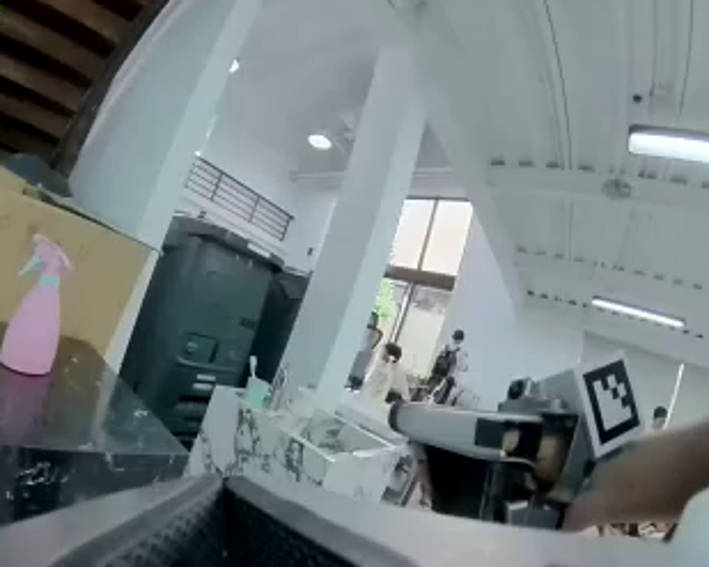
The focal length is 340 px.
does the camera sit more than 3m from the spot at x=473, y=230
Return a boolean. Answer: true
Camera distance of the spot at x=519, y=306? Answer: 559.9cm
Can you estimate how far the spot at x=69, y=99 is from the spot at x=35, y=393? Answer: 233.7cm
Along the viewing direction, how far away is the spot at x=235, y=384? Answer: 144.2cm
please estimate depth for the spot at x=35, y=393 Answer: 30.0cm
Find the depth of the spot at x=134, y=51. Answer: 164.0cm
